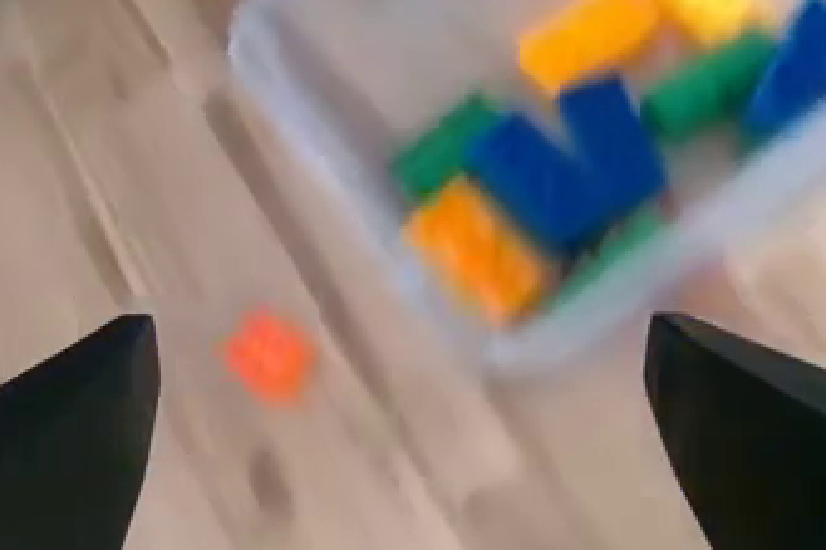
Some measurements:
### Where is the square orange block at (x=711, y=1) vertically relative to where my hand is pointing, in the wrist camera image? [mm] Roughly is fine. Just the number. Use signs: + is down.
-10

### Relative to where the hand is now, is the square orange block at (x=711, y=1) left or right?
right

### How far left or right of the fingertips is the long blue block at (x=817, y=56)? [mm] Roughly is fine. Just the number. Count left as positive.
-198

### Would you say the small orange block at (x=488, y=264) is less than 600 mm from the gripper's fingertips? Return a boolean.
True

